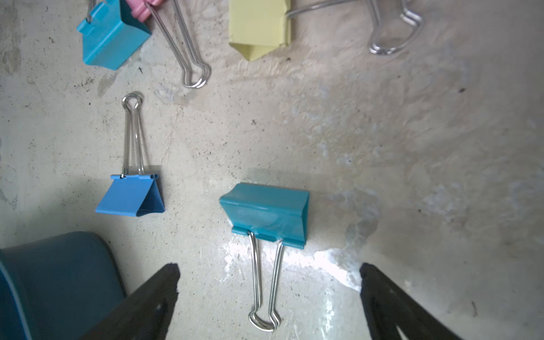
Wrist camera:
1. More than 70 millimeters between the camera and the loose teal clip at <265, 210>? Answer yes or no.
yes
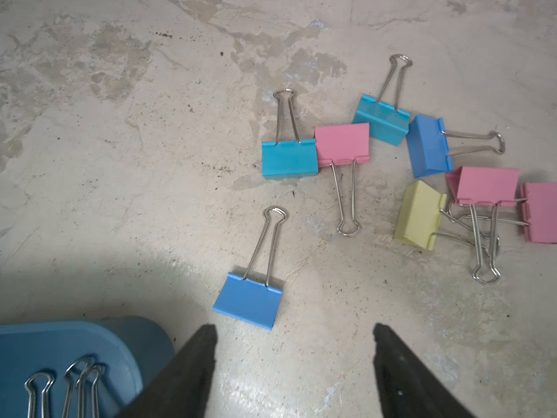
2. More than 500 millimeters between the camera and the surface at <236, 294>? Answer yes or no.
no
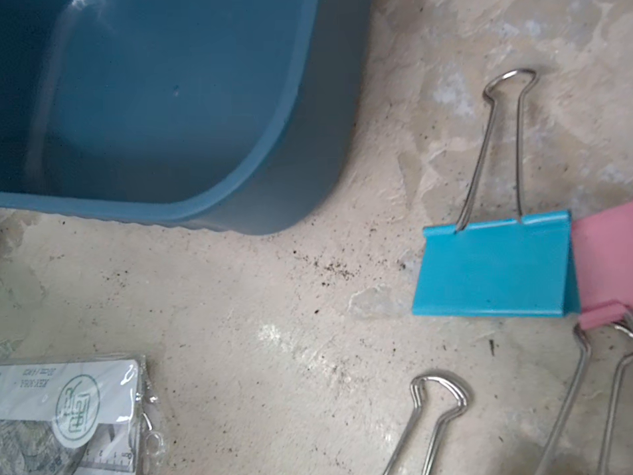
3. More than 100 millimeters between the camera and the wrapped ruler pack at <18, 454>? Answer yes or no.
yes
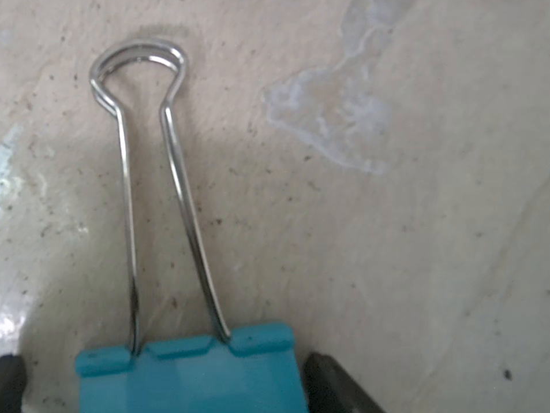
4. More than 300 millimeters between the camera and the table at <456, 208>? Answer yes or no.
no
